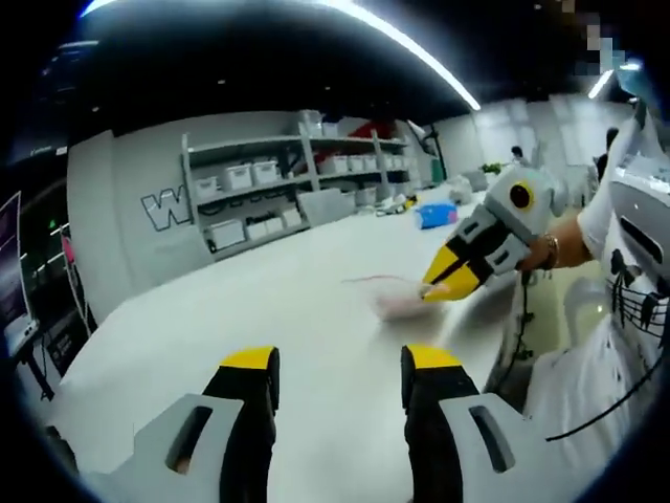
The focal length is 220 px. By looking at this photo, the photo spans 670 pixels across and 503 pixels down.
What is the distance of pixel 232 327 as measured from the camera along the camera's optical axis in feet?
1.103

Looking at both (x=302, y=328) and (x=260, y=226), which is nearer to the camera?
(x=302, y=328)

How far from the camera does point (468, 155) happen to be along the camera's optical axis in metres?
4.540

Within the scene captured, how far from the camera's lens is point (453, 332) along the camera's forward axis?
7.93 inches

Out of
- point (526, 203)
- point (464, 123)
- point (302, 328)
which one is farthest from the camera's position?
point (464, 123)

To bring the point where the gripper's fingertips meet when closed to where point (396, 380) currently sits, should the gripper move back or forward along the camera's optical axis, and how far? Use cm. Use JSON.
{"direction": "forward", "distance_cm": 4.2}

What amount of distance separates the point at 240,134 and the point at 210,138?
1.425ft

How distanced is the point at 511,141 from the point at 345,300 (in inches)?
228.21

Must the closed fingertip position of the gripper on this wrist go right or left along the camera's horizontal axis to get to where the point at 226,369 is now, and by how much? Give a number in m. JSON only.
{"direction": "left", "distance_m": 0.048}

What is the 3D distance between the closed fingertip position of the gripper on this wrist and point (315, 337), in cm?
15.5

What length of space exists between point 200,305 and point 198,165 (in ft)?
7.653

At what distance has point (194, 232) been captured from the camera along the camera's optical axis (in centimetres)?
131.3

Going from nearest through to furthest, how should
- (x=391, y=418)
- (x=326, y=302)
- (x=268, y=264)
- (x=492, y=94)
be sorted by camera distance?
(x=391, y=418), (x=326, y=302), (x=268, y=264), (x=492, y=94)

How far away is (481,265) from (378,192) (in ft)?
12.828

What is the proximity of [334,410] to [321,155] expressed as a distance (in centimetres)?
351.9

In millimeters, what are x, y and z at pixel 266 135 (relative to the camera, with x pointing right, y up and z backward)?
(-1083, 1711, -2780)

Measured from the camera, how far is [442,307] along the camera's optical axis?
255 mm

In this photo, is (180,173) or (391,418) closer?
(391,418)

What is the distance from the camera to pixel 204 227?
2.207 meters

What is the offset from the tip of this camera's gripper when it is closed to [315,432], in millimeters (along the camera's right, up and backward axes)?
(-17, -87, -4)

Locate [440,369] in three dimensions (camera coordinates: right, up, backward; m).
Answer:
(0.043, -0.050, -0.079)

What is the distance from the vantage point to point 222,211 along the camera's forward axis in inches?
92.87

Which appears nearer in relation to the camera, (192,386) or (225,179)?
(192,386)

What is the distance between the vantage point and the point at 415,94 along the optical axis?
138.82 inches

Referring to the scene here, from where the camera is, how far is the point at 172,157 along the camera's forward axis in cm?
192.7

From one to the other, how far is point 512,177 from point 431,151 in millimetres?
2153

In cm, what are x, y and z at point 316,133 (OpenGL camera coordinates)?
(-33.8, 168.7, -279.9)
